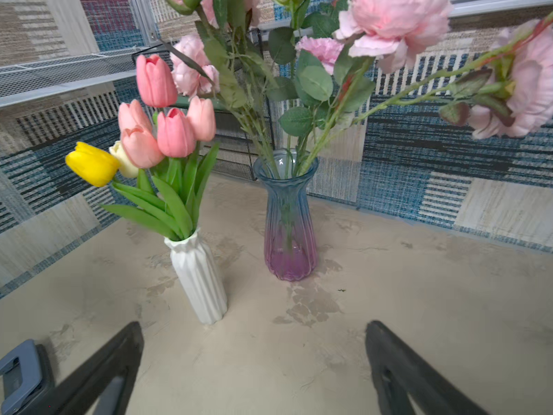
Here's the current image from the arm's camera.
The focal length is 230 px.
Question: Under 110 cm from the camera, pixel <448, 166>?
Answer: yes

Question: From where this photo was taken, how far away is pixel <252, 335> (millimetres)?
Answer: 392

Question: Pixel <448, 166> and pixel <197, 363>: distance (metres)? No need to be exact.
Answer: 0.59

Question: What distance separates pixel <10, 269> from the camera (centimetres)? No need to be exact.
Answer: 52

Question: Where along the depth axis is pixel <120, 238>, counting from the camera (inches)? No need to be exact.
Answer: 24

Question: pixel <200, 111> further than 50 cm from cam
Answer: no

